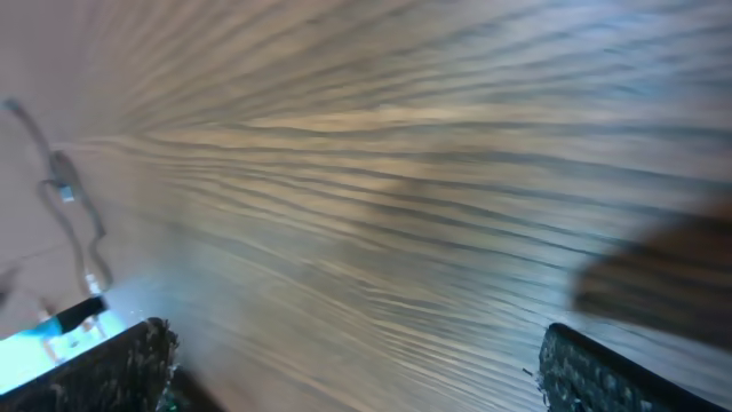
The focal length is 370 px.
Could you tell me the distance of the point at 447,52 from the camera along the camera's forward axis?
0.096 meters

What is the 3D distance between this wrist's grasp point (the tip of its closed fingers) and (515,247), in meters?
0.051

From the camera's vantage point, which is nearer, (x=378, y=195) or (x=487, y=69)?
(x=487, y=69)

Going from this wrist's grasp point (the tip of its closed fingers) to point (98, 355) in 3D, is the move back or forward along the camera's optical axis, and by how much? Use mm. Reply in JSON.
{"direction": "back", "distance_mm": 25}

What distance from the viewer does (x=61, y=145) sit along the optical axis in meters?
0.477

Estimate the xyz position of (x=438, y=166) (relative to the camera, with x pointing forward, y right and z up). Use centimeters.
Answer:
(11.2, 2.3, 1.1)

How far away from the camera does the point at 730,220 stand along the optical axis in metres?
0.073

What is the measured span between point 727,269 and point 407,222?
0.081m

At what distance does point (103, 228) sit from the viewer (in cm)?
51.2

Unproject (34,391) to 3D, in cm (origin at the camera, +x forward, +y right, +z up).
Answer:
(5.9, -5.2, -3.0)

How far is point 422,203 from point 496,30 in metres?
0.055

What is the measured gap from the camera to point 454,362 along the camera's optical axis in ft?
0.472

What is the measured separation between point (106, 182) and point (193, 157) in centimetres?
24.2

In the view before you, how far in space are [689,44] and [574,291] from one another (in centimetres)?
6.2

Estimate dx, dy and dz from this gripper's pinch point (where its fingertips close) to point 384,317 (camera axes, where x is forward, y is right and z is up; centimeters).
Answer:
(6.7, 1.0, -1.5)

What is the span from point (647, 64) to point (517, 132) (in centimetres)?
2.9

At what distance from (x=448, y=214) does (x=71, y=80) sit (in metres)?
0.376

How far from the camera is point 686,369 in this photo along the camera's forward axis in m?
0.089

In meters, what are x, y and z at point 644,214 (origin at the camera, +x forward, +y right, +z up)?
(0.082, 0.063, -0.002)

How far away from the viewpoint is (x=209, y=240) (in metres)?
0.263

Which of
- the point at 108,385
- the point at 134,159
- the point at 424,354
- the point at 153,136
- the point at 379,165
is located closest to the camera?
the point at 108,385

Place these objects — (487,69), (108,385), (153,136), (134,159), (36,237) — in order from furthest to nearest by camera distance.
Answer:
(36,237), (134,159), (153,136), (487,69), (108,385)

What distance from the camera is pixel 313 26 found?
0.122 metres

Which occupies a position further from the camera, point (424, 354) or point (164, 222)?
point (164, 222)

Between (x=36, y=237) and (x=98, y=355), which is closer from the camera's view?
(x=98, y=355)

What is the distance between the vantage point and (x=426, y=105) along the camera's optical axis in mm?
107

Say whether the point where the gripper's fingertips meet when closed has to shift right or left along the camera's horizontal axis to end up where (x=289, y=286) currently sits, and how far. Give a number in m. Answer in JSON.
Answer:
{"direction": "left", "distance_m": 0.041}
